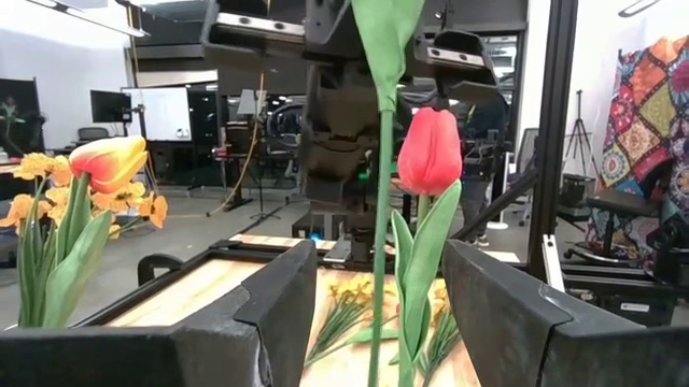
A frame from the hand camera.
Question: how far away is the bloom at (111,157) from the gripper's fingertips in x, y and z? use cm and camera axes x right, y down, z forward, measuring from the fingertips.
Answer: (-15.9, -4.4, 10.8)

Question: Estimate where the green leaf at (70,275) is relative to the camera in 3D, returning x, y, z in cm with axes x right, y down, z forward.
Answer: (-16.4, 4.7, 20.4)

